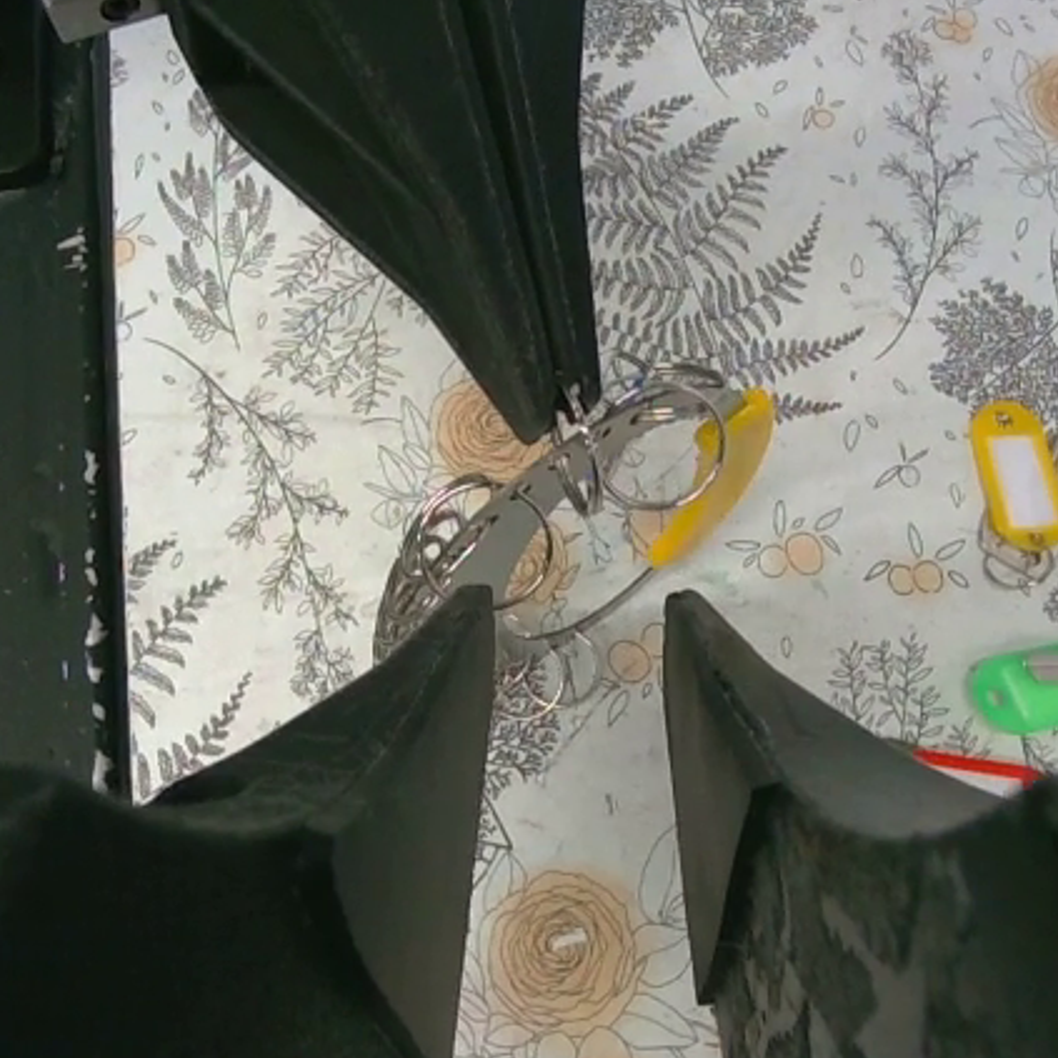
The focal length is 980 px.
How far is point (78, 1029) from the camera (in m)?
0.034
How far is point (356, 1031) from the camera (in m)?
0.069
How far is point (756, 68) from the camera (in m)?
0.340
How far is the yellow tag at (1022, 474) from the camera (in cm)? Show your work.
Real span ≈ 2.3 cm
Edge pixels: (981, 485), (1054, 467)
Span in pixels = √((1054 − 981)² + (485 − 467)²) = 75 px
Distance = focal length × real span / span in pixels = 980 × 2.3 / 75 = 30.1 cm
